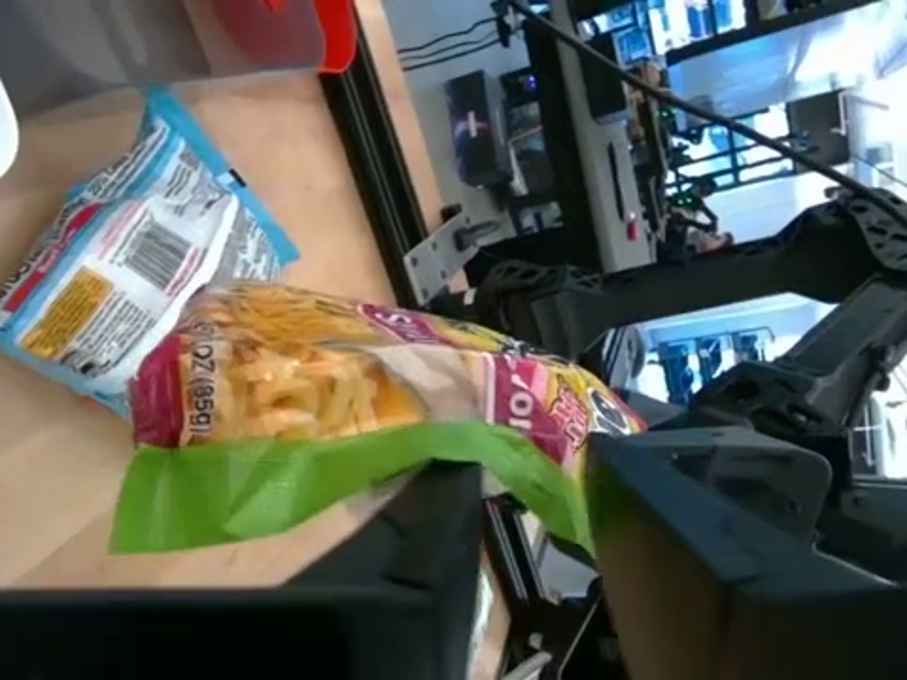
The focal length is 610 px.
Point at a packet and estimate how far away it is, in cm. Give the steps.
Position in the image: (161, 227)
Opposite edges: (56, 378), (227, 166)
Apparent span = sqrt((227 - 56)^2 + (378 - 166)^2) = 272 px
Physical span ≈ 13.2 cm
Distance from the camera = focal length * physical span / apparent span = 610 * 13.2 / 272 = 29.6 cm
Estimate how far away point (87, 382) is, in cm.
26.1
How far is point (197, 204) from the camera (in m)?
0.297
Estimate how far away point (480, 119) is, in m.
3.183
